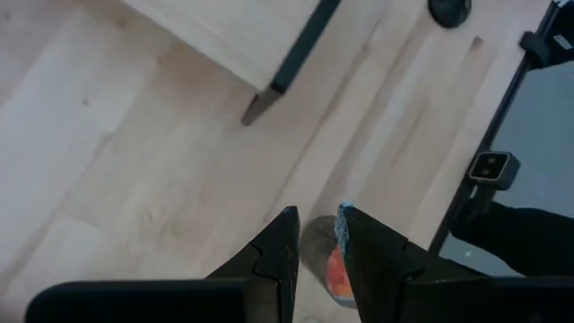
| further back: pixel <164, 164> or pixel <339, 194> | pixel <339, 194> |
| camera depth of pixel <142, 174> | 31.1 cm |
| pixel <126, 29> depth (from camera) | 30.3 cm |
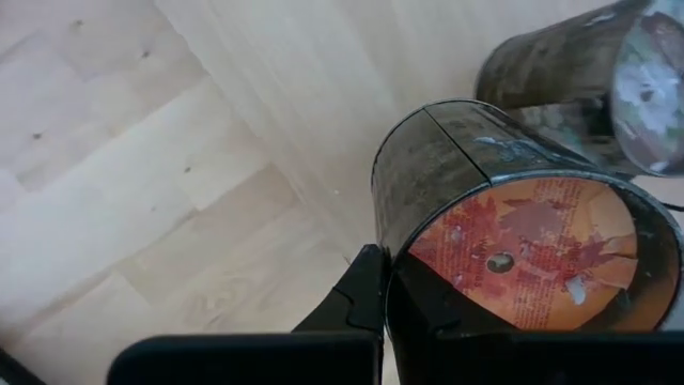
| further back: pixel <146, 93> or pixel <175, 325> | pixel <175, 325> |
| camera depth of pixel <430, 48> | 19.6 cm |
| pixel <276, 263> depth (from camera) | 35.1 cm |
